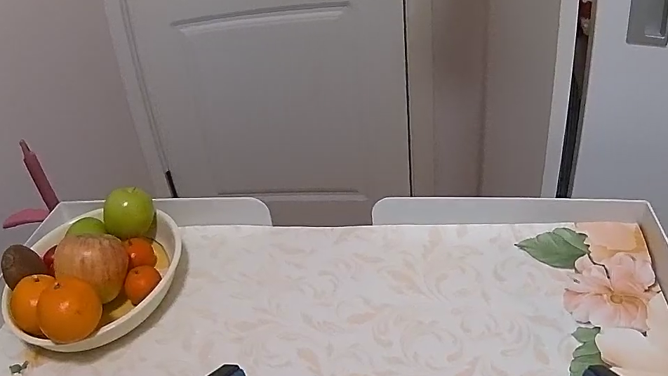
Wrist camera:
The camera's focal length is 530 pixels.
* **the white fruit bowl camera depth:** 494 millimetres
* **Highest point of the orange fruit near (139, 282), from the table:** 35 millimetres
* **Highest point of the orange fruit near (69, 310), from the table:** 77 millimetres
